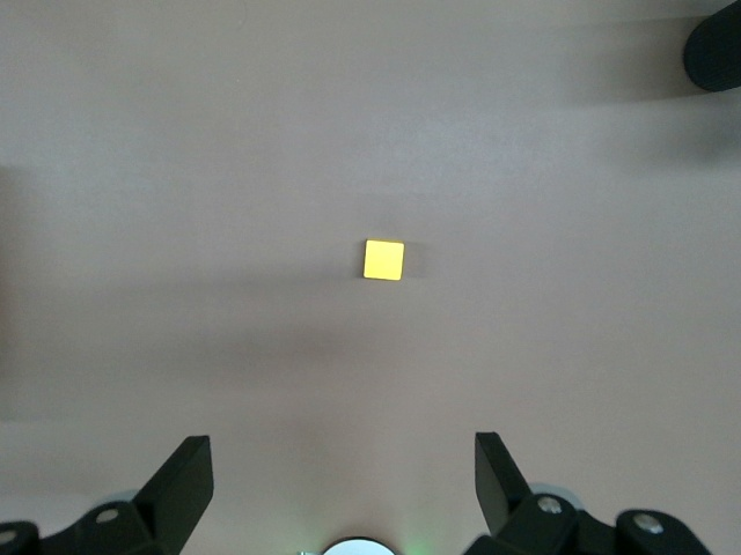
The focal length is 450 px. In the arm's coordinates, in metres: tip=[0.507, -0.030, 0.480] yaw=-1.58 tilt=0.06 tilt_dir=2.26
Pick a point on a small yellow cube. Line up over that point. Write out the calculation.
Small yellow cube: at (384, 254)
Where the gripper would land: (377, 273)
Offset right in the picture ≈ 0.010 m
Offset up in the picture ≈ 0.025 m
Picture right, in the arm's axes = (cos(yaw), sin(yaw)) = (cos(-1.58), sin(-1.58)) = (-0.009, -1.000)
Picture up, in the arm's axes = (-sin(yaw), cos(yaw)) = (1.000, -0.009)
Move = offset right × picture right + offset up × picture up = 0.010 × (-0.009, -1.000) + 0.025 × (1.000, -0.009) = (0.025, -0.010) m
Goal = tip + move = (0.507, -0.030) + (0.025, -0.010) = (0.532, -0.040) m
Length of the move = √(0.025² + (-0.010)²) = 0.027 m
Lined up already (within 0.02 m)? 0.027 ≥ 0.02, so no
